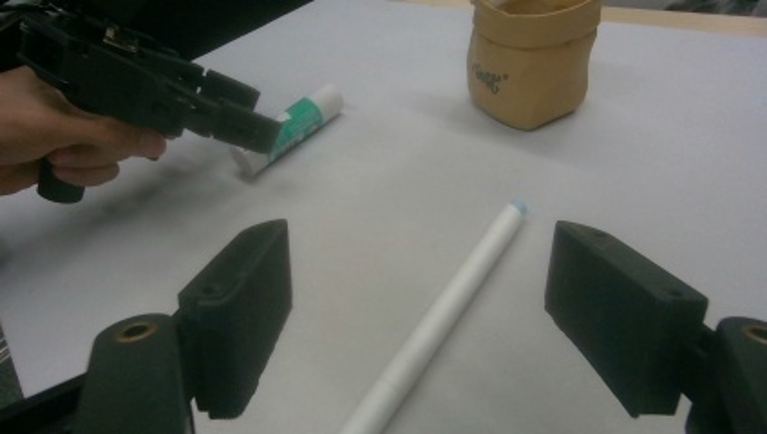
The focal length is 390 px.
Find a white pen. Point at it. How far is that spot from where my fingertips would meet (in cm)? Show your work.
Where the fingertips would meet: pixel (413, 247), depth ≈ 11.2 cm
White pen: pixel (384, 396), depth ≈ 15.2 cm
Forward = object depth − fingertip depth = 15.2 − 11.2 = 4.0 cm
Right of the fingertips ≈ -0.8 cm
Down from the fingertips ≈ 6.1 cm
Straight-line distance = √(forward² + right² + down²) = √(4.0² + (-0.8)² + 6.1²) = 7.3 cm
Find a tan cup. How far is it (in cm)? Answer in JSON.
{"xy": [534, 35], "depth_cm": 22.4}
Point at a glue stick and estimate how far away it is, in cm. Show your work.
Location: (310, 113)
Edge pixels: (281, 117), (299, 143)
Size in the image = √((299 − 281)² + (143 − 117)²) = 32 px
Actual size ≈ 2.4 cm
Distance from the camera = focal length × actual size ÷ size in the image = 390 × 2.4 ÷ 32 = 29.2 cm
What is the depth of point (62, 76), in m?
0.194
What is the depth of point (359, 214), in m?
0.242
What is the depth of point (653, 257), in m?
0.186
